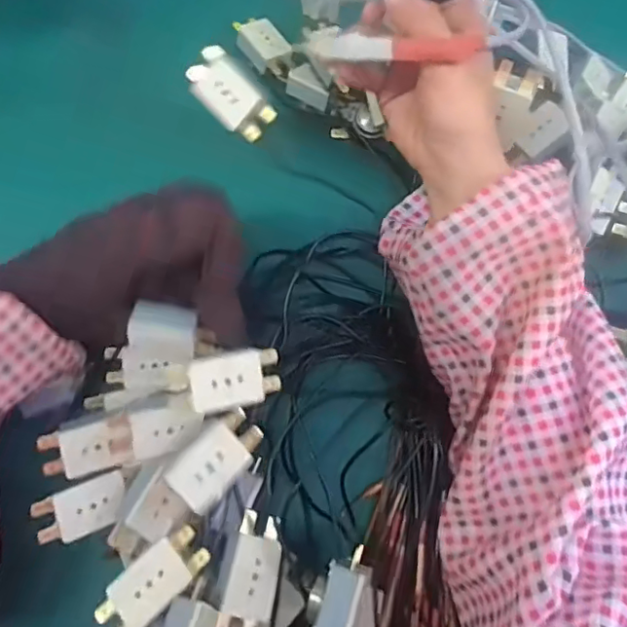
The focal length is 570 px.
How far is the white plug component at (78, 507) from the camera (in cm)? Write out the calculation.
Edge pixels: (30, 516), (125, 477)
True span ≈ 5.8 cm
Span in pixels = √((125 − 30)² + (516 − 477)²) = 103 px
Distance = focal length × true span / span in pixels = 570 × 5.8 / 103 = 32.1 cm
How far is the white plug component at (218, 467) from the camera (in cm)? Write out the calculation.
Edge pixels: (181, 501), (255, 427)
True span ≈ 5.4 cm
Span in pixels = √((255 − 181)² + (501 − 427)²) = 105 px
Distance = focal length × true span / span in pixels = 570 × 5.4 / 105 = 29.3 cm
